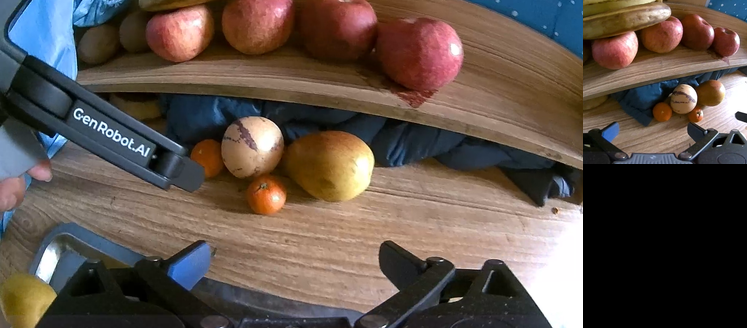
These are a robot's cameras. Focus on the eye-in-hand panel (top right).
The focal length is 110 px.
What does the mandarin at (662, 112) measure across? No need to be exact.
0.03 metres
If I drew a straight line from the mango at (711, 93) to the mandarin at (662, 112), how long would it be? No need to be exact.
0.09 metres
